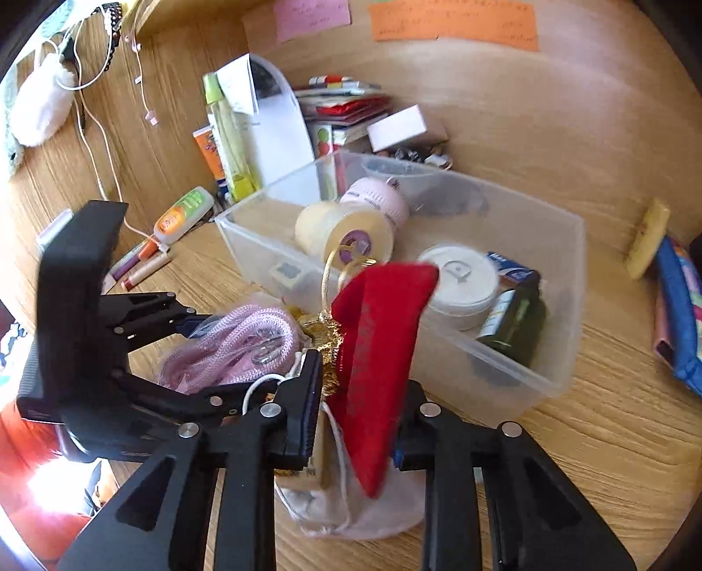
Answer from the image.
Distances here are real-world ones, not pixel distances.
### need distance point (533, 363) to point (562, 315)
3 centimetres.

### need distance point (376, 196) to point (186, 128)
36 centimetres.

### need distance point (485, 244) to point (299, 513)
25 centimetres.

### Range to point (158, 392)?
11 centimetres.

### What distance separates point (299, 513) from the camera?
10 centimetres.

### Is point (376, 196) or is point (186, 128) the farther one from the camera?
Point (186, 128).

